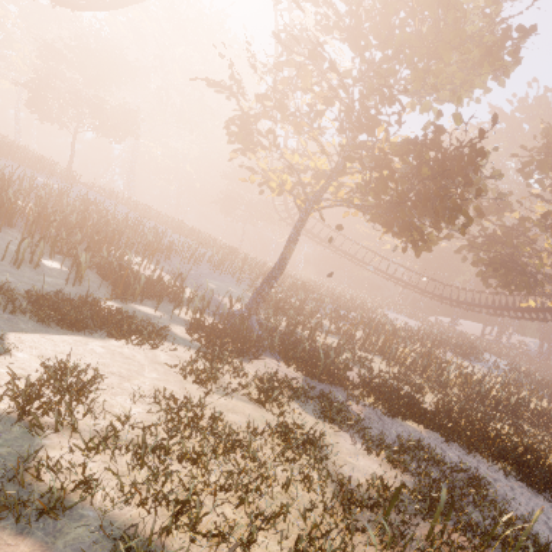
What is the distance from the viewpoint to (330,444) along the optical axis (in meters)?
9.47

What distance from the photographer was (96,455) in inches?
254

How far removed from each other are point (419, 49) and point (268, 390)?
545 inches

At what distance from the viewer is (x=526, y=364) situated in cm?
5287

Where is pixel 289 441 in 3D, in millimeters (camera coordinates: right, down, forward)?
(279, 3232, 8611)

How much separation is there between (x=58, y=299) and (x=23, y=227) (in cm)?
613

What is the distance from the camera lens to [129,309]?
14.6m

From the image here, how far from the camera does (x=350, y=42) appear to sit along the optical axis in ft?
56.3

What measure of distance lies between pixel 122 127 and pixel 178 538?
144ft

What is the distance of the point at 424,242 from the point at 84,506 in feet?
54.5

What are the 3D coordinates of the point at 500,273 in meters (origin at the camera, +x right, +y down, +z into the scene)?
(15.25, -0.07, 30.16)

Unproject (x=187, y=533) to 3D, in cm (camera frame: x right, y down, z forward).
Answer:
(-104, 305, 519)

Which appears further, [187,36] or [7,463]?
[187,36]

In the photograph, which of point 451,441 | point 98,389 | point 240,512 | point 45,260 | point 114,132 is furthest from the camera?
point 114,132

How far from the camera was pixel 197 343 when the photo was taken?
1394 centimetres

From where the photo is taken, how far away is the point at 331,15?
1774cm

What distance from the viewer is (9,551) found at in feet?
14.2

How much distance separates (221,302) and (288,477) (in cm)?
1448

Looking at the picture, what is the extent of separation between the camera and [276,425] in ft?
29.9

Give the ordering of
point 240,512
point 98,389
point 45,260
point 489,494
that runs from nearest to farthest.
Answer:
point 240,512
point 98,389
point 489,494
point 45,260

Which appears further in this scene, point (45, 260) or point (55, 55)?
point (55, 55)

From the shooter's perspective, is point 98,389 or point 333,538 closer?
point 333,538

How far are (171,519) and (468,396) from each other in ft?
63.1
